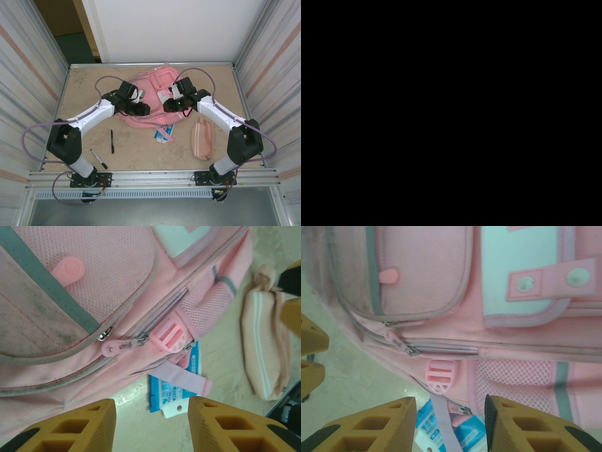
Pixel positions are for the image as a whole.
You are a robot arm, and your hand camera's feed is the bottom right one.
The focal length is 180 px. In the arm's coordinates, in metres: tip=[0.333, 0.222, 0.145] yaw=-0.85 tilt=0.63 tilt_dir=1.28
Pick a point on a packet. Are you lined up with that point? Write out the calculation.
Packet: pixel (465, 433)
Where the gripper would land if lowered straight down: (492, 376)
Error right in the image: about -0.033 m
Error up in the image: about -0.068 m
Image right, in the arm's axes = (cos(yaw), sin(yaw)) = (cos(-0.85), sin(-0.85)) = (0.660, -0.751)
Image up, in the arm's axes = (-sin(yaw), cos(yaw)) = (0.751, 0.660)
Move = error right * image right + error up * image up = -0.033 * (0.660, -0.751) + (-0.068) * (0.751, 0.660) = (-0.073, -0.020) m
New position = tip + move = (0.333, 0.222) + (-0.073, -0.020) = (0.260, 0.202) m
Distance to move = sqrt((-0.073)^2 + (-0.020)^2) = 0.076 m
Lined up (within 0.02 m)? 0.076 >= 0.02, so no
